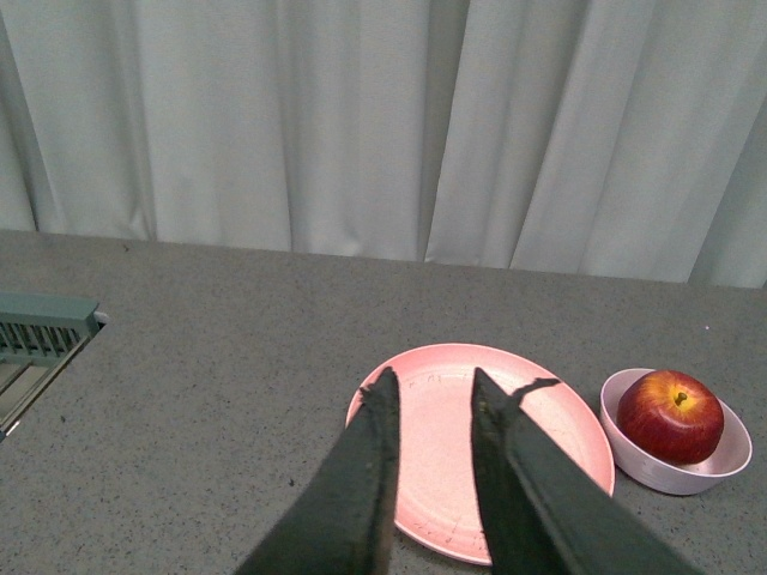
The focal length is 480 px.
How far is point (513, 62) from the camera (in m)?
0.562
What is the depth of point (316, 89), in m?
0.603
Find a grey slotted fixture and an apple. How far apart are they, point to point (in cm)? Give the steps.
Grey slotted fixture: at (43, 328), depth ≈ 58.8 cm
Apple: at (669, 413), depth ≈ 39.6 cm
Offset in the image plane ≈ 66.2 cm
Depth offset = 58.8 − 39.6 = 19.2 cm
Distance = √(offset in the image plane² + depth offset²) = √(66.2² + 19.2²) = 68.9 cm
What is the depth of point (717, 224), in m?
0.678
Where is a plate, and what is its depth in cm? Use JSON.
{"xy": [438, 512], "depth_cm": 37.8}
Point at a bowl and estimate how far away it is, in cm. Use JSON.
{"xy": [677, 479], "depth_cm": 38.6}
